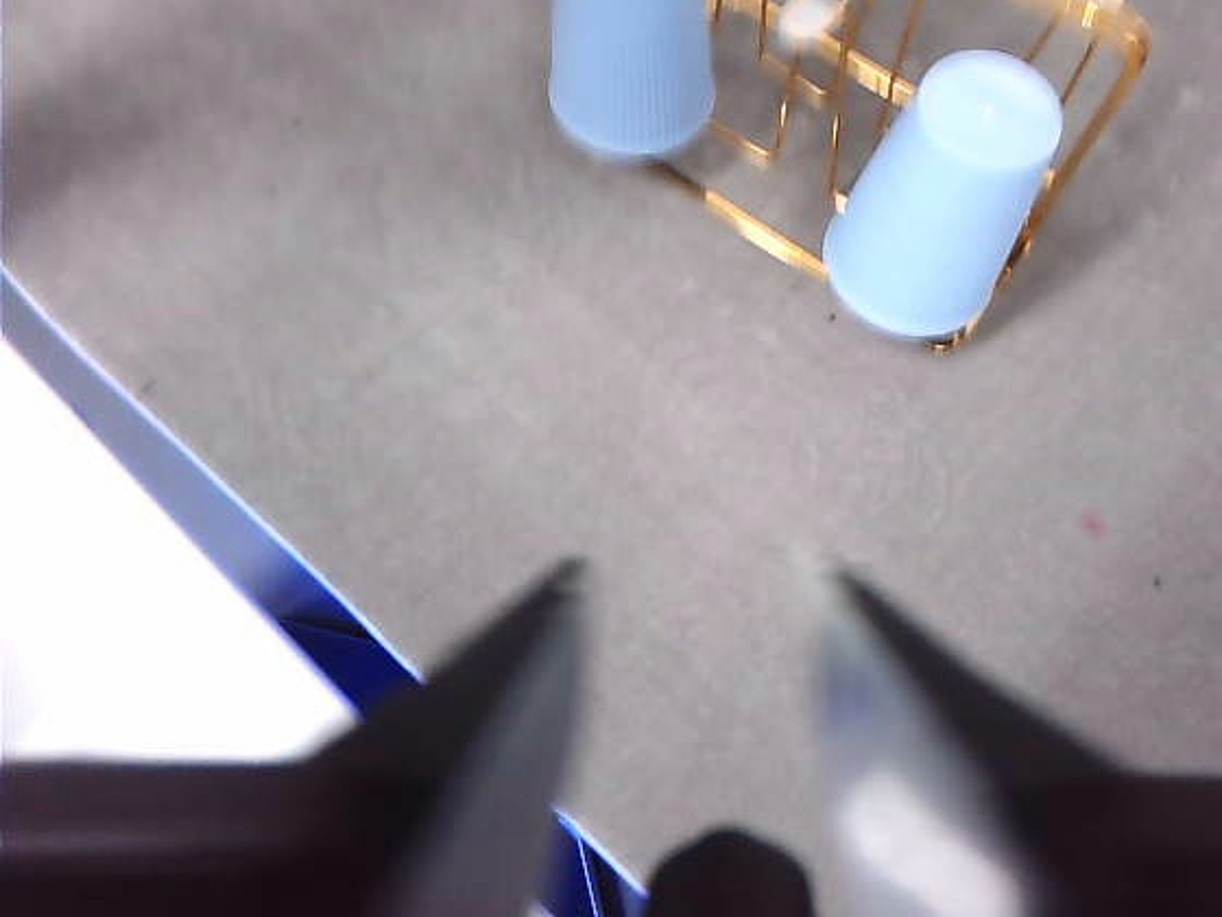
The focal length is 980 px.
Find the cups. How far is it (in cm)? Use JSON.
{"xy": [629, 18], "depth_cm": 39.9}
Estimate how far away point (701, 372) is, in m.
0.483
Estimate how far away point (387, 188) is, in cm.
51.0
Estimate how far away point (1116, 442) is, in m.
0.482
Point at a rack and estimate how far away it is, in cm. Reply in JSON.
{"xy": [753, 225], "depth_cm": 51.4}
